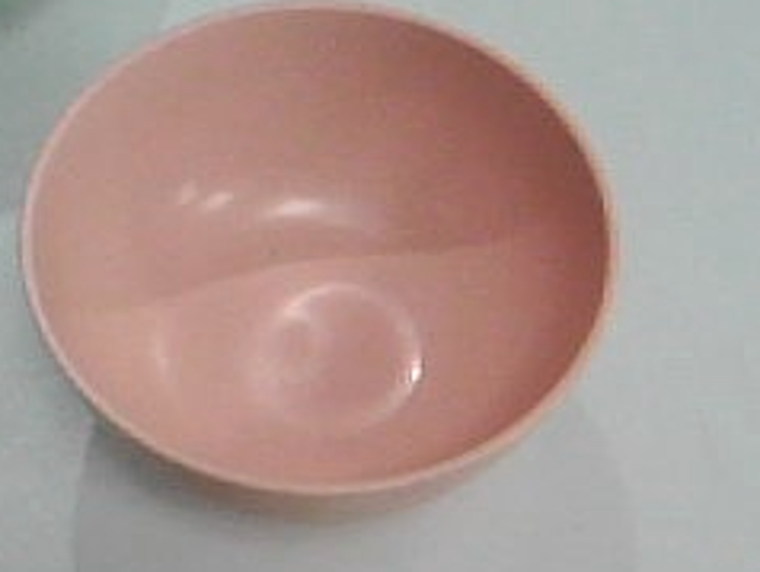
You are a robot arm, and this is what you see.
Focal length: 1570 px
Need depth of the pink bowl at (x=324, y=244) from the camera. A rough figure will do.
16 in
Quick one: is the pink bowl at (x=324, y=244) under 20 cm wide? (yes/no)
yes
